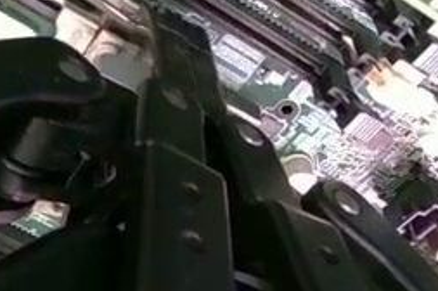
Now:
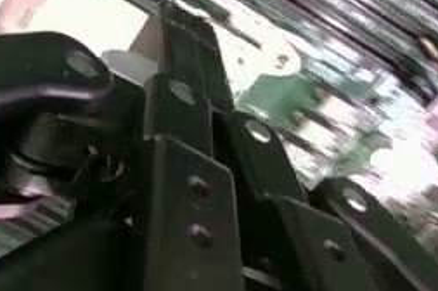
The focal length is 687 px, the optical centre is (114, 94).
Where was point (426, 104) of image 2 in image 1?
[348, 120]
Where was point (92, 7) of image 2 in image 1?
out of view
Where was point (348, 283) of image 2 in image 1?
on the gripper
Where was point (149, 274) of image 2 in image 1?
on the gripper
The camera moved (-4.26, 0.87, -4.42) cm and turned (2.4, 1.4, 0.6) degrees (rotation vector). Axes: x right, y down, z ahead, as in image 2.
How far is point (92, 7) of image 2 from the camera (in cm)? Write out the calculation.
Same point in image 1: out of view, so can't triangulate
Depth by eye ≈ 19.8 cm
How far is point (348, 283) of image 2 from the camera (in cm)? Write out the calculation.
Same point in image 1: it moves with the camera, so can't triangulate
Depth by eye ≈ 8.7 cm
